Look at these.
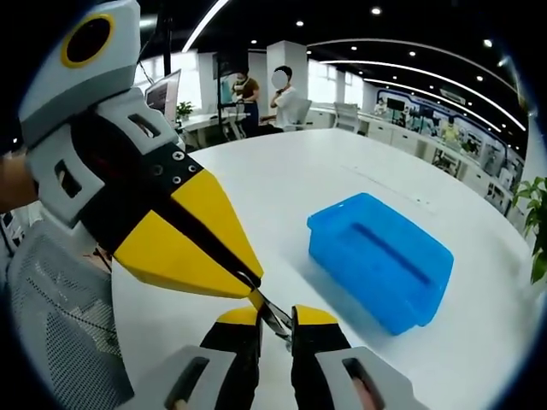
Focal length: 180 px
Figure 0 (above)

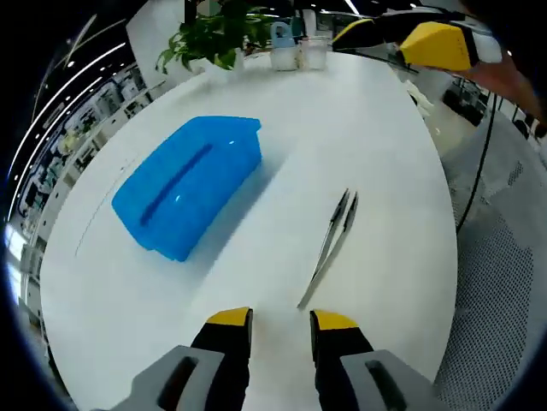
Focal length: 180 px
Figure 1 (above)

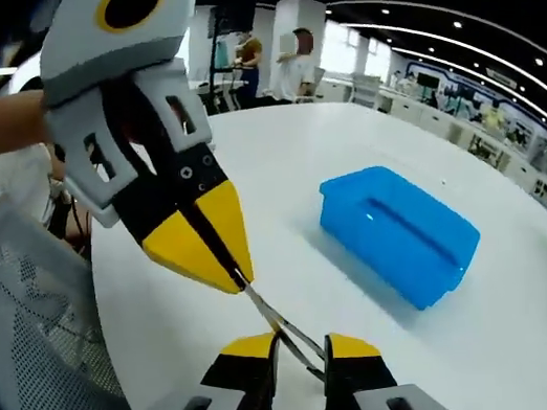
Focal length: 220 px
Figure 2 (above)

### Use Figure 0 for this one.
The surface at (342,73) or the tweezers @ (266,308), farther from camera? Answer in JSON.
{"result": "surface at (342,73)"}

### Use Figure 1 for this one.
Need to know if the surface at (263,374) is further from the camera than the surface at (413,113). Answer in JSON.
{"result": false}

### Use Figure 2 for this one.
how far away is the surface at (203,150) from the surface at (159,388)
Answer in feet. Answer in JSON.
{"result_ft": 0.6}

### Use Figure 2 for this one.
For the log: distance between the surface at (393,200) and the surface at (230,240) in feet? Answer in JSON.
{"result_ft": 0.8}

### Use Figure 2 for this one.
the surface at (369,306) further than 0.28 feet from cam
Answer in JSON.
{"result": true}

